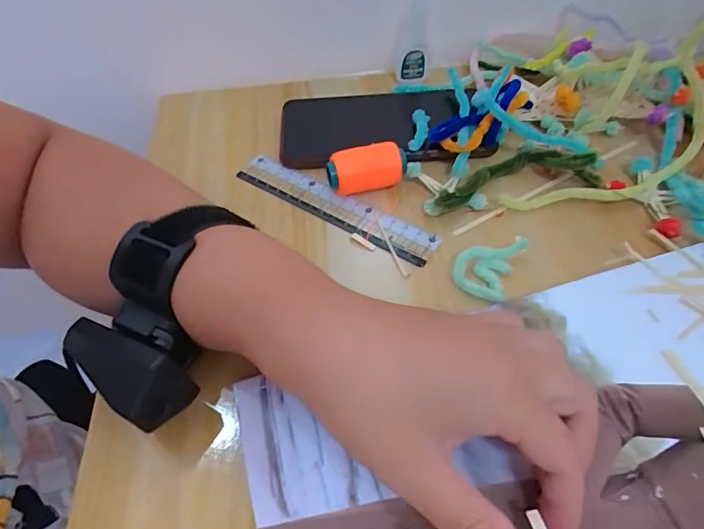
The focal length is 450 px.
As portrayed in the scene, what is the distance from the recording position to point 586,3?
0.41 metres

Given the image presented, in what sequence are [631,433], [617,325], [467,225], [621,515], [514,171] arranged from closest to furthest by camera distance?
[621,515], [631,433], [617,325], [467,225], [514,171]

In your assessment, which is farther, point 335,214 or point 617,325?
point 335,214

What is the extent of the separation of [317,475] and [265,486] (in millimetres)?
24

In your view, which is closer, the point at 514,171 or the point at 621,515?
the point at 621,515

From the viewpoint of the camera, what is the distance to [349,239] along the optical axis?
300mm

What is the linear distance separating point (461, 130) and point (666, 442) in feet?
0.73

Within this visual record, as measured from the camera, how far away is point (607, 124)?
0.35 meters

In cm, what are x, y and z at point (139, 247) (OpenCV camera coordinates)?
(-9.9, -0.8, 20.8)

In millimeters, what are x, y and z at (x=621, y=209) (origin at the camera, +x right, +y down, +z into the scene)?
(182, -37, 302)

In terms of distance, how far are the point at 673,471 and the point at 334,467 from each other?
15.5cm

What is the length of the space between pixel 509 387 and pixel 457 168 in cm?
19.5

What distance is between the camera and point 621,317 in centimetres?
25.0

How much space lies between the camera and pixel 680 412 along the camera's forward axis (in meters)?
0.22

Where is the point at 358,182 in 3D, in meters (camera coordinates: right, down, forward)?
(0.004, -0.057, 0.311)

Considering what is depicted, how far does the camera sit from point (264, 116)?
0.39 m

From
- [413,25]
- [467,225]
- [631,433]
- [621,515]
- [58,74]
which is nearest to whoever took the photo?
[621,515]

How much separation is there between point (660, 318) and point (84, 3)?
0.48 m

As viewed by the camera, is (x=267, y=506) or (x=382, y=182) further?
(x=382, y=182)

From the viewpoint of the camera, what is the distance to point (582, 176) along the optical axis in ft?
1.04

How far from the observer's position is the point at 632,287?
0.26m

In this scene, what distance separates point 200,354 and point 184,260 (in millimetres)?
56

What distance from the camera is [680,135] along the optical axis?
342 mm
